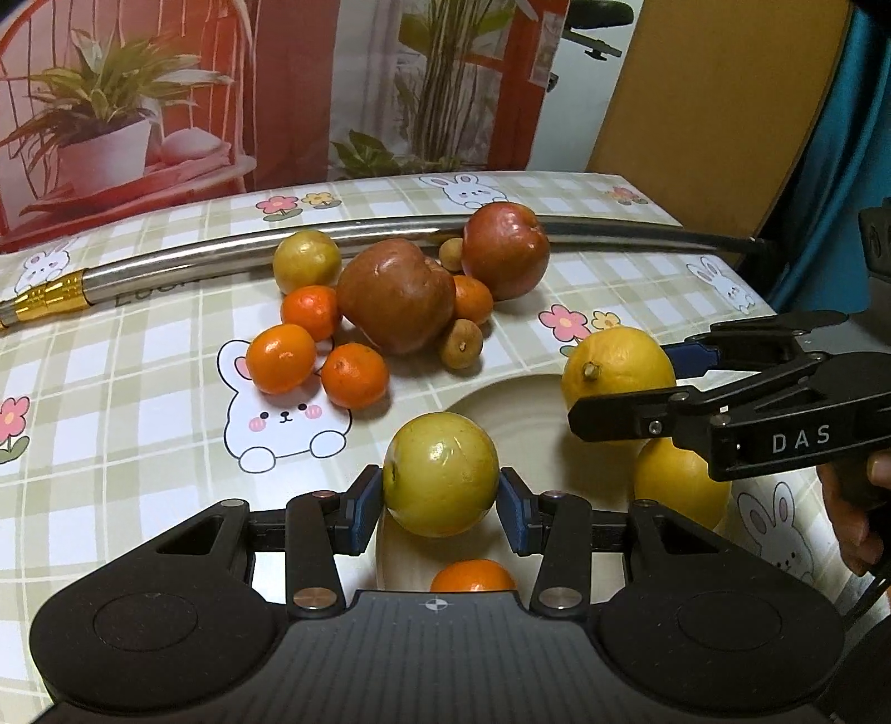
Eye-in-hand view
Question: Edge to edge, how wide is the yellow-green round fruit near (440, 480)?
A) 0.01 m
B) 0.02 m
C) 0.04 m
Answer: C

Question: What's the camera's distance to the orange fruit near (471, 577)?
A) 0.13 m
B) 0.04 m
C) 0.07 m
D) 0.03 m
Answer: A

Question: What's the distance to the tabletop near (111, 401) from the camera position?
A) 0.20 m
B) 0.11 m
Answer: A

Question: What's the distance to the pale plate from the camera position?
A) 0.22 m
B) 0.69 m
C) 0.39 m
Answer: A

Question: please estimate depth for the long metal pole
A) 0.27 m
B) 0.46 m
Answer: A

